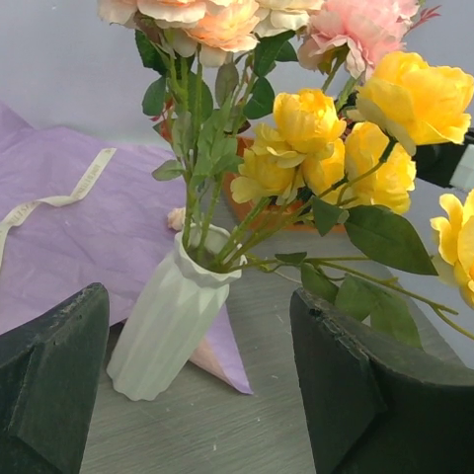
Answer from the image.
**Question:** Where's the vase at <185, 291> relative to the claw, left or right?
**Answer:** Left

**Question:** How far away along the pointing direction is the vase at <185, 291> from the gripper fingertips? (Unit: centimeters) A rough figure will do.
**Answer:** 13cm

